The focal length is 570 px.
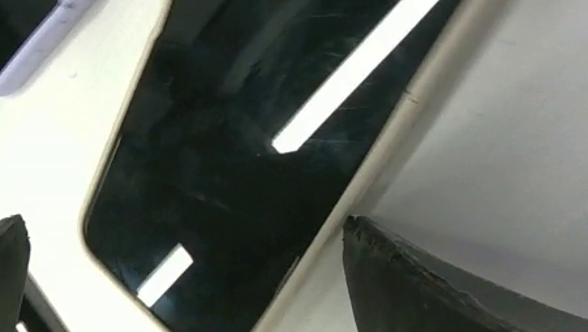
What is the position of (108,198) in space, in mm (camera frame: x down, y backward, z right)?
(11, -177, -60)

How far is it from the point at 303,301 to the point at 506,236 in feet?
0.19

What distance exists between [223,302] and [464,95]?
0.280 feet

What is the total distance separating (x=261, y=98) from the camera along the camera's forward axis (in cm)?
14.9

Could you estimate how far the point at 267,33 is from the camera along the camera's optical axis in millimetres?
145

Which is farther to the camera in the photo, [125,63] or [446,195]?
[125,63]

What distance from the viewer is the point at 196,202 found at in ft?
0.53

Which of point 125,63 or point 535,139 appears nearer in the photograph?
point 535,139

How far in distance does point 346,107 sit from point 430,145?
2.3cm

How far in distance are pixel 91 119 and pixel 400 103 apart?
0.352 ft

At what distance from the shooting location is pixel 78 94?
188mm

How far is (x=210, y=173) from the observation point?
0.16 metres

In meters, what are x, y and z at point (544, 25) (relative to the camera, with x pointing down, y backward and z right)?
(-0.030, -0.131, 0.052)

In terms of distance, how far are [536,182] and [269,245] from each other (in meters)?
0.07

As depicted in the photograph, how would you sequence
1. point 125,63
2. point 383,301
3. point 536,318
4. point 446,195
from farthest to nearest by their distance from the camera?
1. point 125,63
2. point 446,195
3. point 383,301
4. point 536,318

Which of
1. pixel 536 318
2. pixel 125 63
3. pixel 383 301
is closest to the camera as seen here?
pixel 536 318

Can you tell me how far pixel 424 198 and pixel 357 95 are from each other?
3.1 cm

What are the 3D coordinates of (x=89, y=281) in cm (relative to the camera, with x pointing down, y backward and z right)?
(4.4, -20.2, -7.7)

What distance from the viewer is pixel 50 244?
0.680 ft

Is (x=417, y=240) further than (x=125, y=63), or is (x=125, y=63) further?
(x=125, y=63)

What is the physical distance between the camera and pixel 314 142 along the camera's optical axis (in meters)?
0.14

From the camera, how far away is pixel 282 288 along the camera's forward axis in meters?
0.16

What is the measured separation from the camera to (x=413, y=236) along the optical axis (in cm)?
15.0
